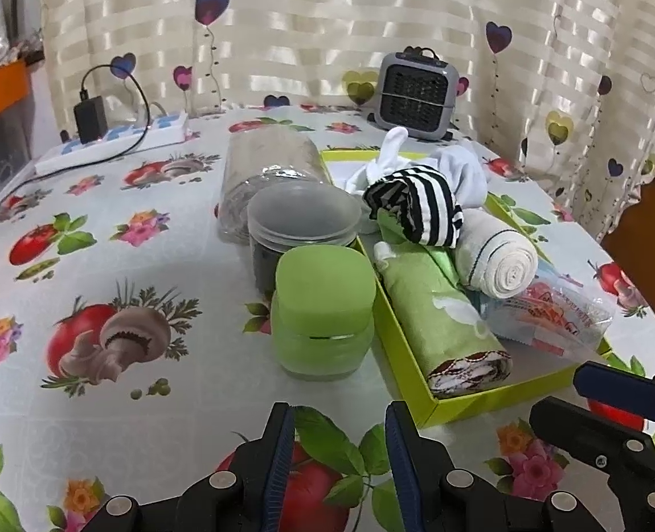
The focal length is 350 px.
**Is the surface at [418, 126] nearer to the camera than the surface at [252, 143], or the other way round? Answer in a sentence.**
Comparing the surface at [252, 143] and the surface at [418, 126], the smaller distance from the camera belongs to the surface at [252, 143].

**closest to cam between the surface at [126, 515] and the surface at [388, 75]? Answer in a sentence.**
Between the surface at [126, 515] and the surface at [388, 75], the one that comes first in depth is the surface at [126, 515].

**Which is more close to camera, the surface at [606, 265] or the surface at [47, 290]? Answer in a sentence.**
Of the surface at [606, 265] and the surface at [47, 290], nearest the camera position is the surface at [47, 290].

